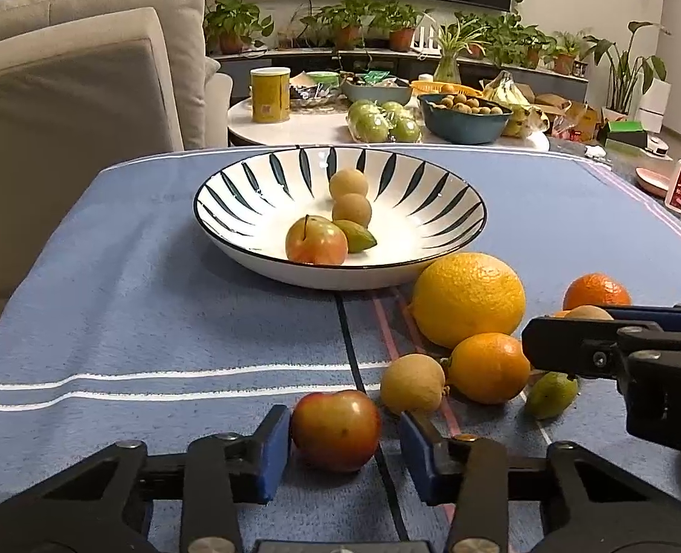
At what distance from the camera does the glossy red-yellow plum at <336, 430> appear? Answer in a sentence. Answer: It's 0.144 metres away.
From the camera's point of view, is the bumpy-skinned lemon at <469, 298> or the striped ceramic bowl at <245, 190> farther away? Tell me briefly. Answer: Looks like the striped ceramic bowl.
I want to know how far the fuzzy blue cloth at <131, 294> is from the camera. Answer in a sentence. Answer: It's about 0.243 metres away.
